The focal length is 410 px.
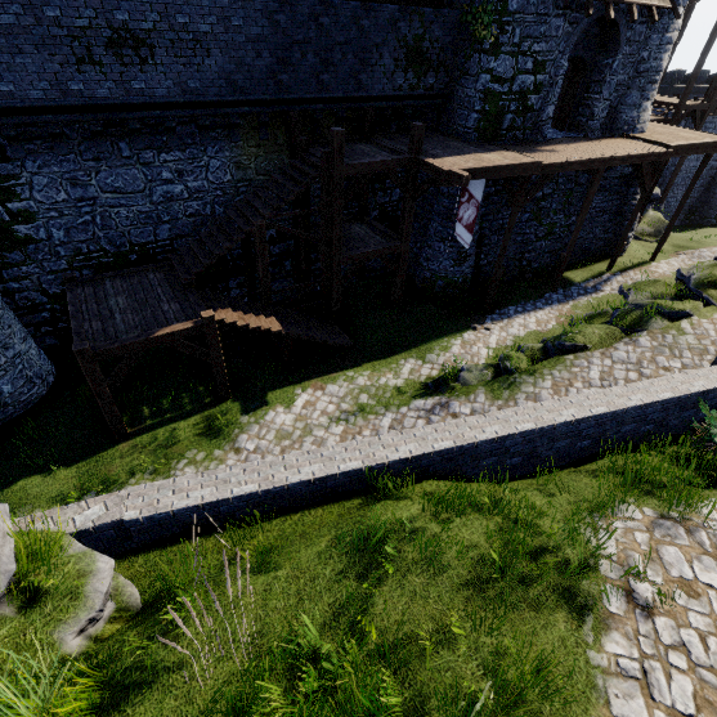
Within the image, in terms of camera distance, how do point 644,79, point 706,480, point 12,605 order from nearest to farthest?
point 12,605 → point 706,480 → point 644,79

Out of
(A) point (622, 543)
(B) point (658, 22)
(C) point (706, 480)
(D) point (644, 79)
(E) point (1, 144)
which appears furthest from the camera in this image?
(D) point (644, 79)

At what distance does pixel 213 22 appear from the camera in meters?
11.3

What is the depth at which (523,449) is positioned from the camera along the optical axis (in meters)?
7.15

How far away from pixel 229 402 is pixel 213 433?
115 centimetres

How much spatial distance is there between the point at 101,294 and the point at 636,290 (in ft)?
61.9

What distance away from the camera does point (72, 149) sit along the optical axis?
11.7 meters

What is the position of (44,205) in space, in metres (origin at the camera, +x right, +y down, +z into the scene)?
(-9.28, -4.53, 12.03)

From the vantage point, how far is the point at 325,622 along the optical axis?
4496 mm

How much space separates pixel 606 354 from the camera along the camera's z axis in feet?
42.0

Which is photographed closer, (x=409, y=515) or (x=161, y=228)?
(x=409, y=515)

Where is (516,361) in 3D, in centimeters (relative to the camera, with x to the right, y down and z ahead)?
(493, 7, 1287)

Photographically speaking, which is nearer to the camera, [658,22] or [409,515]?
[409,515]

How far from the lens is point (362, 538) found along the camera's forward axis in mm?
5008

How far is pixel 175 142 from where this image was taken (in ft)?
41.7

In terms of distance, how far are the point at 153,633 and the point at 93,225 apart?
12.9m

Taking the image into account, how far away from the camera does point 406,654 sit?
4.34 m

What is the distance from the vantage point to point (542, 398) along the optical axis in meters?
11.9

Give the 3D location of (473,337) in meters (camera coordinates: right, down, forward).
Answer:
(4.41, -0.81, 15.89)

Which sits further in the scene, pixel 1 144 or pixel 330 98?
pixel 330 98

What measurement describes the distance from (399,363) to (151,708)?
11.8 meters

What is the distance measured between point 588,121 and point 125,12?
18115mm

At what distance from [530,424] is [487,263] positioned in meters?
13.4
